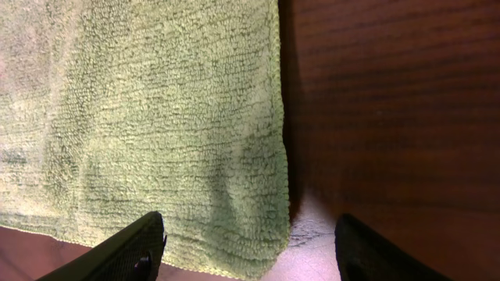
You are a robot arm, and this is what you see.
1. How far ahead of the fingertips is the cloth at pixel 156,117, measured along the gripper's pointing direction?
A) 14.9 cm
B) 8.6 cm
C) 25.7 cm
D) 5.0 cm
D
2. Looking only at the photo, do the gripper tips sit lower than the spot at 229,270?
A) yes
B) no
B
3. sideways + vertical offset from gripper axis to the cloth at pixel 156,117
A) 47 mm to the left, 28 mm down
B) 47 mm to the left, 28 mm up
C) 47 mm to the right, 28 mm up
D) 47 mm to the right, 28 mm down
B
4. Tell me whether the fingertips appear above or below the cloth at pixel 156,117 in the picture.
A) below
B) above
A
